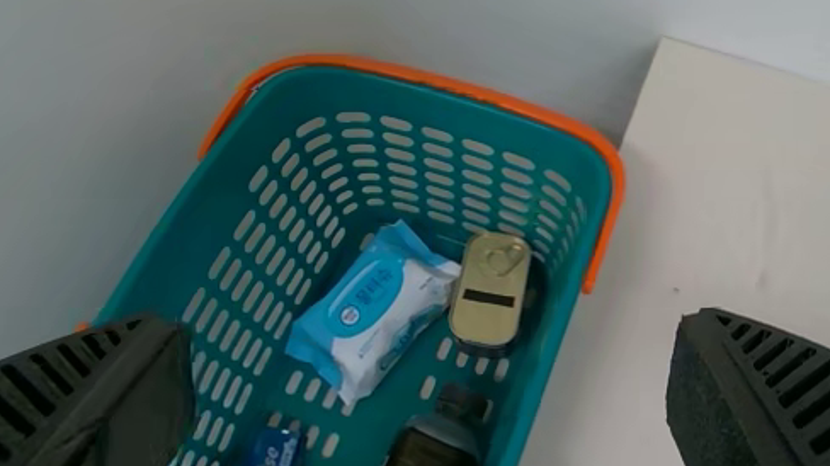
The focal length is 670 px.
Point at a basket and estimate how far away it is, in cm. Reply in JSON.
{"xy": [407, 77], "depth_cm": 47.9}
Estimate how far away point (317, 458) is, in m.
0.545
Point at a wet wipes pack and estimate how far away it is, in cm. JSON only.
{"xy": [371, 313], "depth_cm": 54.0}
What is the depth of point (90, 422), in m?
0.085
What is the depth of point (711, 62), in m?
0.535
